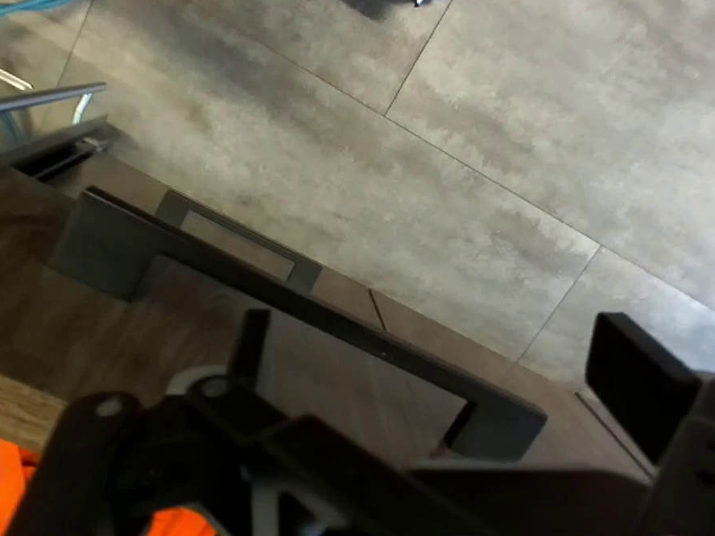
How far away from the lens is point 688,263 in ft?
3.852

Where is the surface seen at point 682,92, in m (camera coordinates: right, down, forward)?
(0.559, -0.304, 1.064)

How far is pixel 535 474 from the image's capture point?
0.097 meters

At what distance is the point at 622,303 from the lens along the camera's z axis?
118.4cm

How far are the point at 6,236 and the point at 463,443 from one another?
0.215 meters

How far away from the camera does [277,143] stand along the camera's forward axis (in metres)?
1.000

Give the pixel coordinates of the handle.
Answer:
(313,311)

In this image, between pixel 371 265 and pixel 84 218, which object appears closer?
pixel 84 218

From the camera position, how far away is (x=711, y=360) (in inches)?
49.38

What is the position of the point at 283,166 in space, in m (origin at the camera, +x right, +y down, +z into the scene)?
(-0.128, -0.176, 1.013)

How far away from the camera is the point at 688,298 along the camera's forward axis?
47.29 inches

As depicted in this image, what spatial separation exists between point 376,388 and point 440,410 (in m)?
0.035

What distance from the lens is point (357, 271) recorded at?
1093 mm

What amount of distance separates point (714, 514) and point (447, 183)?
39.60 inches

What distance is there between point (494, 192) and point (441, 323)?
10.43 inches

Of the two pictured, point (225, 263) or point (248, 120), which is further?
point (248, 120)

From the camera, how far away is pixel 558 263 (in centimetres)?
114.0
